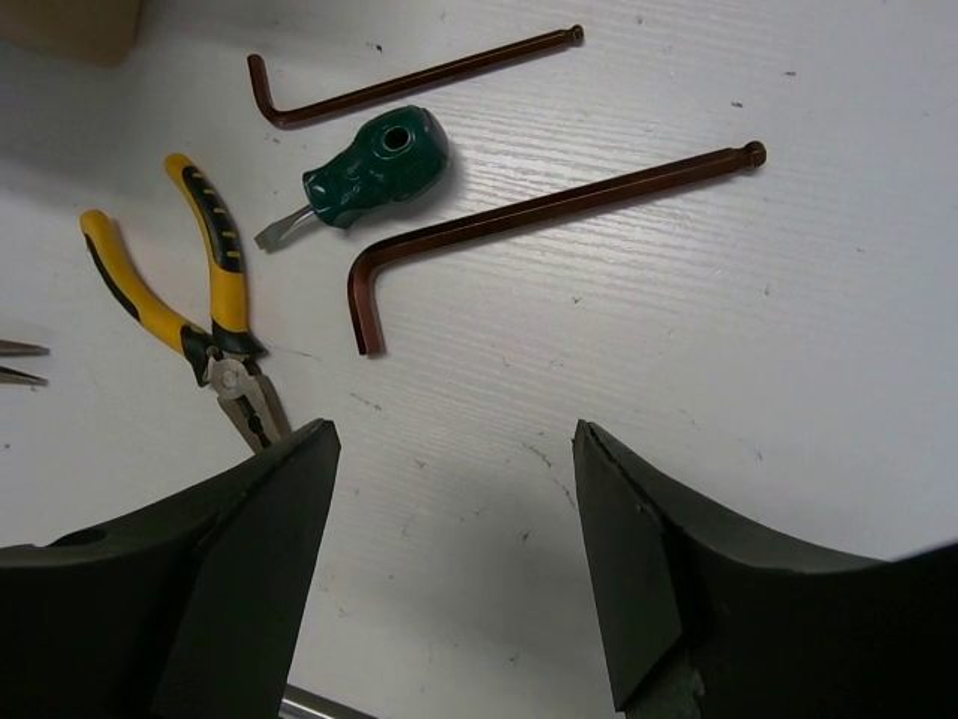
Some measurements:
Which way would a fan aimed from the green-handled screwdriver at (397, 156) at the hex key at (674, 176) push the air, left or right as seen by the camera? right
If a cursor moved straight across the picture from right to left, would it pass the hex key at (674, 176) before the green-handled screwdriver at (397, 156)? yes
